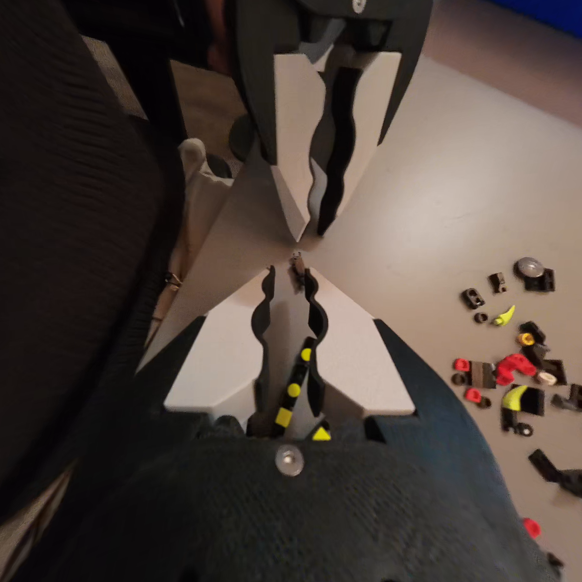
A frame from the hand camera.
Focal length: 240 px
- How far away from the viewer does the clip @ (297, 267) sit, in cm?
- 17.9 cm
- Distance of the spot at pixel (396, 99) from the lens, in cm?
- 12.8 cm
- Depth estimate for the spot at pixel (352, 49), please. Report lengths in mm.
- 118 mm
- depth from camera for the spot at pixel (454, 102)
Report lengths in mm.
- 208 mm
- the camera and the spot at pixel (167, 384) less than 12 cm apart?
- yes
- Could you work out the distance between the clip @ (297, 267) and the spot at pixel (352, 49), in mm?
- 119 mm
